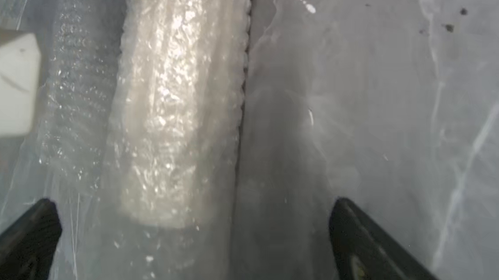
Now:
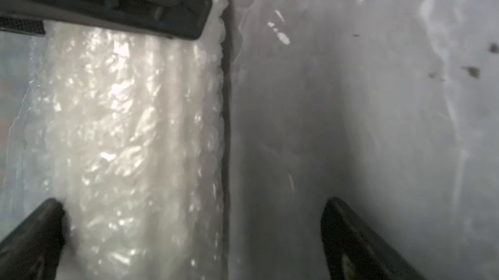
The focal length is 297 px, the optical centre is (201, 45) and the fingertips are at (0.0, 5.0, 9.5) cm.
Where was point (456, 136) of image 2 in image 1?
[436, 73]
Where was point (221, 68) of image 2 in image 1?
[247, 33]
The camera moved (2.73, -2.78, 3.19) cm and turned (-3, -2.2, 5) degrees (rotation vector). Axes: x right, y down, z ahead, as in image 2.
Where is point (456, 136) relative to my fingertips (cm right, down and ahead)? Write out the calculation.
Match in image 1: (436, 73)
Lens distortion: small
With the camera's turn undone = (436, 73) rotated by (3, 2.2, -5) degrees = (456, 36)
Parallax in y = 36 - 136 = -100 px
Pixels from centre = 36 - 45 = -9 px
Depth = (focal length * move down - pixels from centre * move ahead) / parallax = (297 * (-2.78) - (-9) * 3.19) / (-100) = (-825.66 - (-28.71)) / (-100) = -796.95 / (-100) = 8.0 cm
Right of the camera: about 6.9 cm
Down from the camera: about 2.3 cm
Offset = (right, down, depth) - fingertips = (6.9, 2.3, 8.0) - (0.0, 5.0, 9.5) = (6.9, -2.7, -1.5) cm
Between the fingers? no
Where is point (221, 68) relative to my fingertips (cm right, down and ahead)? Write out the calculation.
Match in image 1: (247, 33)
Lens distortion: small
With the camera's turn undone = (247, 33) rotated by (3, 2.2, -5) degrees = (257, 13)
Parallax in y = 13 - 68 = -55 px
Pixels from centre = 13 - 45 = -32 px
Depth = (focal length * move down - pixels from centre * move ahead) / parallax = (297 * (-2.78) - (-32) * 3.19) / (-55) = (-825.66 - (-102.08)) / (-55) = -723.58 / (-55) = 13.2 cm
Right of the camera = (x - centre x) * depth / focal length = (221 - 201) * 13.2 / 297 = 0.9 cm
Down from the camera = (y - centre y) * depth / focal length = (68 - 45) * 13.2 / 297 = 1.0 cm
Offset = (right, down, depth) - fingertips = (0.9, 1.0, 13.2) - (0.0, 5.0, 9.5) = (0.9, -4.0, 3.7) cm
Between the fingers? no
